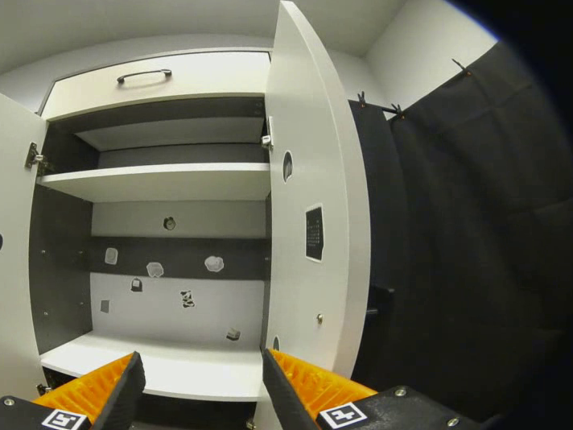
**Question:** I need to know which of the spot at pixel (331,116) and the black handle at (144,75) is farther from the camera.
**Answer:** black handle at (144,75)

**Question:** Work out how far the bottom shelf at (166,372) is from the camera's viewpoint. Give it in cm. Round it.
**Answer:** 34

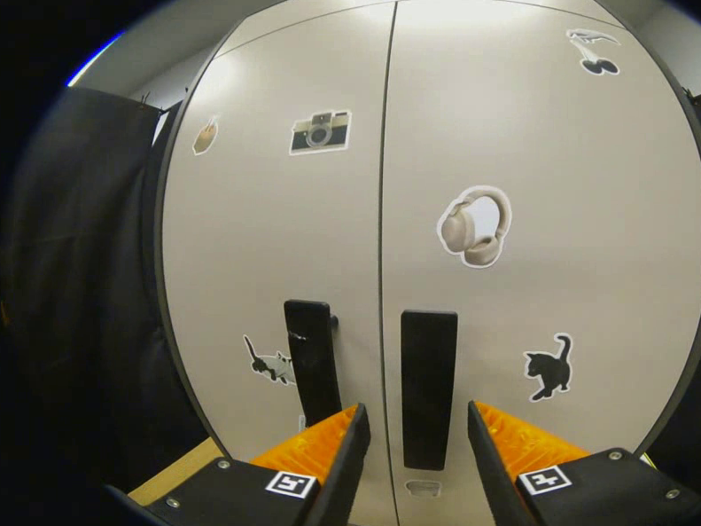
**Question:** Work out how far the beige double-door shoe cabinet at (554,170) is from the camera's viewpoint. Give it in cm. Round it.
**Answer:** 14

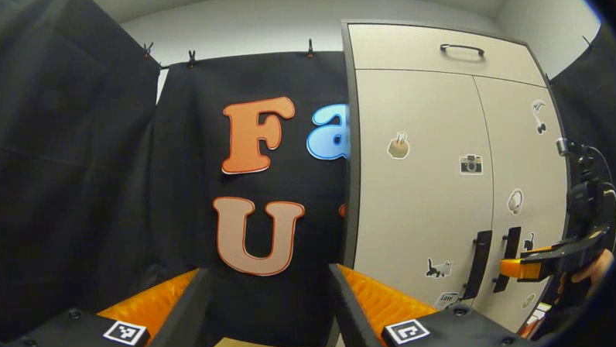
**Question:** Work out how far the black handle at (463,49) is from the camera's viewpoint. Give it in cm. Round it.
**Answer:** 40

